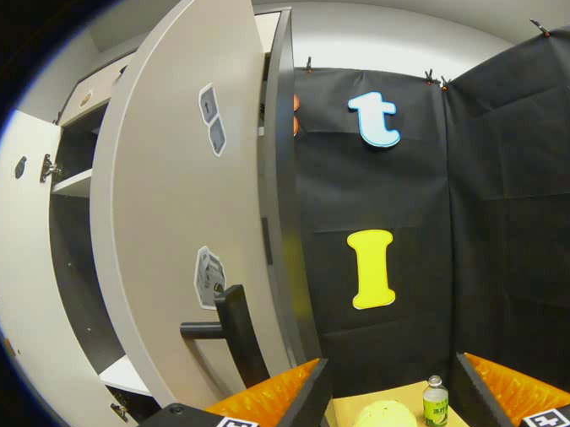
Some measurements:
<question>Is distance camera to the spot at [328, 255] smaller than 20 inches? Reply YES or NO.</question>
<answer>NO</answer>
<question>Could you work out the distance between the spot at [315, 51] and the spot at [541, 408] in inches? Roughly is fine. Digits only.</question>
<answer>55</answer>
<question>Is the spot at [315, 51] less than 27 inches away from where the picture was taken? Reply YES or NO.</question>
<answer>NO</answer>
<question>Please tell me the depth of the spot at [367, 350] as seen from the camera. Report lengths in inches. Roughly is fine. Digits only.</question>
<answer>35</answer>
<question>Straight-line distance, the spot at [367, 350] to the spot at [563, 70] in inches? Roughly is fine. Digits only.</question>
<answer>52</answer>
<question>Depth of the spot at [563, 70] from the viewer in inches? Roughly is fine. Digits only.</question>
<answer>14</answer>
